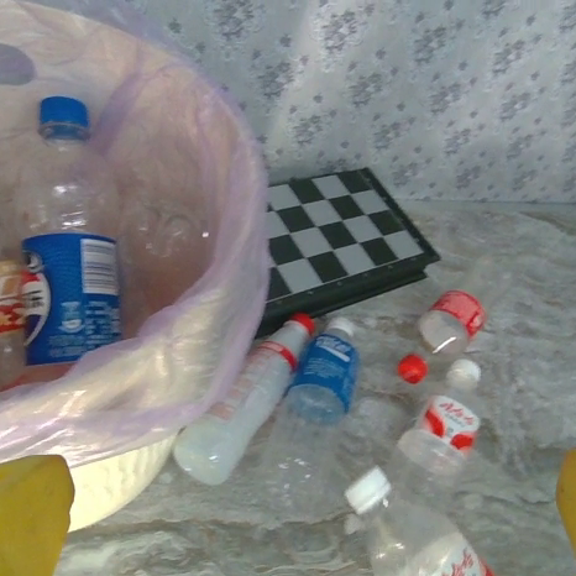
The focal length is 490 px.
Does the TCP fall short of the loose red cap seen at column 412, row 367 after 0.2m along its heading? yes
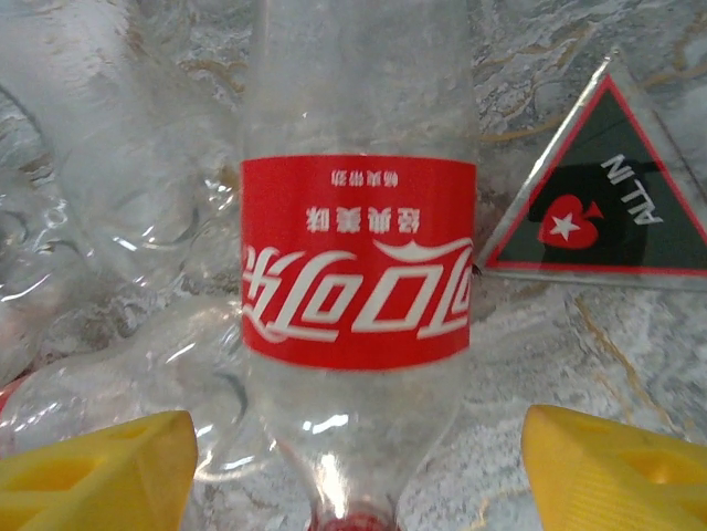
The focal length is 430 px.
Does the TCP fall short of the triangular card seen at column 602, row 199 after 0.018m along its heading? yes
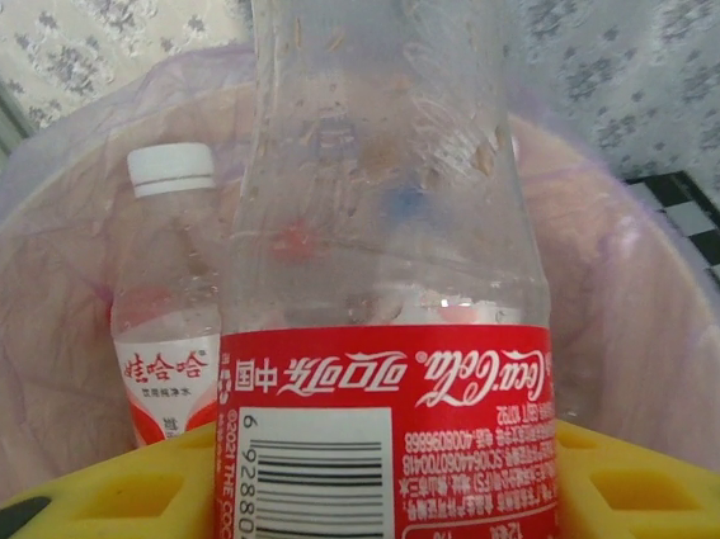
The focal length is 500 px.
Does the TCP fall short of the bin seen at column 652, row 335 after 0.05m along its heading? yes
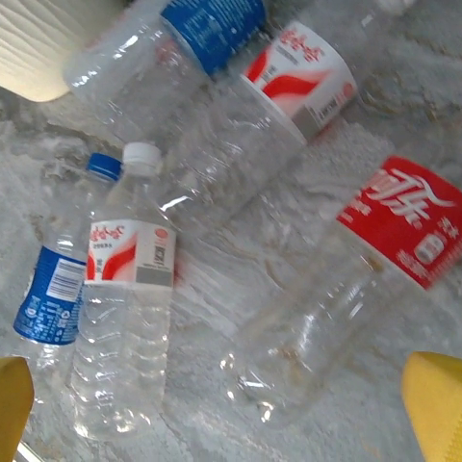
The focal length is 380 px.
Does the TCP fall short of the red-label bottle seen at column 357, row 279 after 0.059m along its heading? yes
